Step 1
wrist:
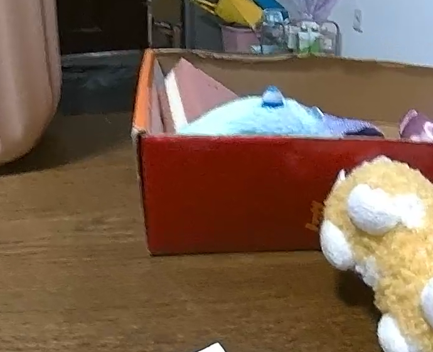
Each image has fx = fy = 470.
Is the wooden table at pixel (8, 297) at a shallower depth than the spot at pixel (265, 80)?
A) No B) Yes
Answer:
B
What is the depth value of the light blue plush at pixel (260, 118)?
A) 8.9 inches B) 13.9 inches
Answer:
A
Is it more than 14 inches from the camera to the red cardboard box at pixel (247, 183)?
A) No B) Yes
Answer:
A
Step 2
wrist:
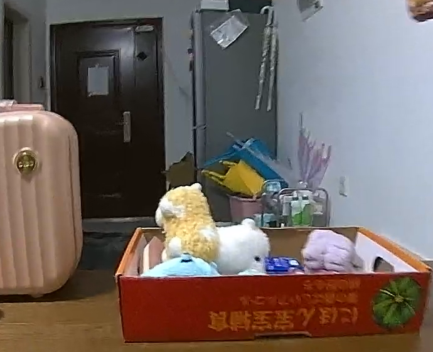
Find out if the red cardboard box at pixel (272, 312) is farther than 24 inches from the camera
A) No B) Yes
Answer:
A
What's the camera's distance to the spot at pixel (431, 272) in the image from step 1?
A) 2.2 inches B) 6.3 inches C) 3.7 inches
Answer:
B
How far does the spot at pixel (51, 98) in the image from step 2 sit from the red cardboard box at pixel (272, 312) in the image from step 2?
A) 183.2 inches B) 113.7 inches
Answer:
A
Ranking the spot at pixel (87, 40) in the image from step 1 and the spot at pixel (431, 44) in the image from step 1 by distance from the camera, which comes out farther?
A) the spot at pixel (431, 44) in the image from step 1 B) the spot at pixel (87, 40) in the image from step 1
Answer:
B
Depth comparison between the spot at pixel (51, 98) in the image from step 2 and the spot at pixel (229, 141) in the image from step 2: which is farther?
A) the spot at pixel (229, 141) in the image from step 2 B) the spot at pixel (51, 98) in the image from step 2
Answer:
B
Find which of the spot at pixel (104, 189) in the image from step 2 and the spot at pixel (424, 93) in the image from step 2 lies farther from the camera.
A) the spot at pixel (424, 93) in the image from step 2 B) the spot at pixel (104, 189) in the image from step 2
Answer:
B
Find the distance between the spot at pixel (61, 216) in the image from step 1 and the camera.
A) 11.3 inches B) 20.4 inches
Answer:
A
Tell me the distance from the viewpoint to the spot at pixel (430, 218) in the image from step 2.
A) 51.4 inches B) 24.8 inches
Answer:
A
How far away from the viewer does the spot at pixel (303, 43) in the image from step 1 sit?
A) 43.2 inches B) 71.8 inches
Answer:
B
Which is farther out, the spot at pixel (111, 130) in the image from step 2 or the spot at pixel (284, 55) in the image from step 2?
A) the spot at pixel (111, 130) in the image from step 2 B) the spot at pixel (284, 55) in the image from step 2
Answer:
A
